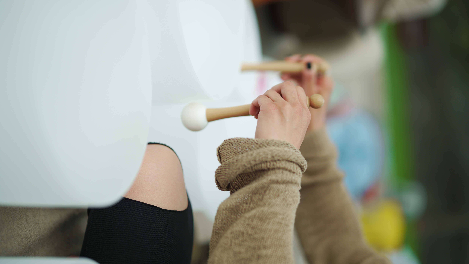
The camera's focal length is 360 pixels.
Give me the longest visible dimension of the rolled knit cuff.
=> 12.0 centimetres.
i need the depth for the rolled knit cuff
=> 49.6 centimetres.
